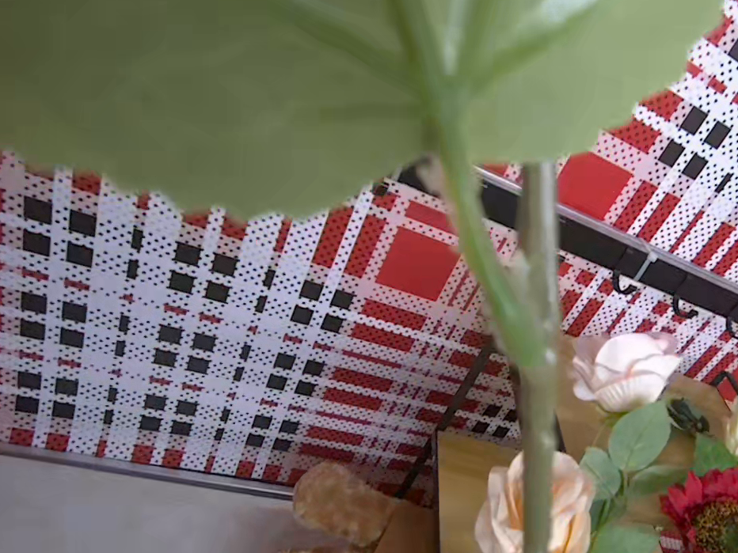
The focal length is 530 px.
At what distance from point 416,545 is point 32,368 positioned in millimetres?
422

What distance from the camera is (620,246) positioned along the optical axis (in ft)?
1.55

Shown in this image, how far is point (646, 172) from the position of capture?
46.7 centimetres

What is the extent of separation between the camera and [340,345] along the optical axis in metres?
0.63

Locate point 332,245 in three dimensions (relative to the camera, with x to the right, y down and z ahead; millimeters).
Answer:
(-28, -27, 549)

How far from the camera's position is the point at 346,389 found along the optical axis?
66.7 cm

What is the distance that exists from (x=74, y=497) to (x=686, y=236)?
0.68 meters

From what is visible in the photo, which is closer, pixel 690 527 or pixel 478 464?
pixel 690 527

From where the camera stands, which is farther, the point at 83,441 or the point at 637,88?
the point at 83,441

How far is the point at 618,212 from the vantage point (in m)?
0.49

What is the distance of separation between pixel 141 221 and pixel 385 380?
28.7 cm

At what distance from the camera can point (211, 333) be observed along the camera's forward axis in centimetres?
62.4

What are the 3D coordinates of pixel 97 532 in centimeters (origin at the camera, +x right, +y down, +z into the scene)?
(-25.5, 24.1, 63.1)

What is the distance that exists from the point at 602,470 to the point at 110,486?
540 millimetres

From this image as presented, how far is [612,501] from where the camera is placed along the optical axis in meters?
0.35

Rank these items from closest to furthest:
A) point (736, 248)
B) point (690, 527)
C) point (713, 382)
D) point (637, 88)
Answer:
point (637, 88)
point (690, 527)
point (736, 248)
point (713, 382)

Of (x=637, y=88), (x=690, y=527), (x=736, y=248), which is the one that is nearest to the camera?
(x=637, y=88)

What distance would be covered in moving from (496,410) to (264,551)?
30.1 cm

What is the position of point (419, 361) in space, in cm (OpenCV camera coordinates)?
(6.3, 9.3, 63.5)

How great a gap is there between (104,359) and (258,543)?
24.5 centimetres

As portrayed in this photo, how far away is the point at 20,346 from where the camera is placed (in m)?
0.64

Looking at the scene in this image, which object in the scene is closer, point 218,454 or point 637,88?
point 637,88

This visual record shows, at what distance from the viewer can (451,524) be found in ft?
1.71
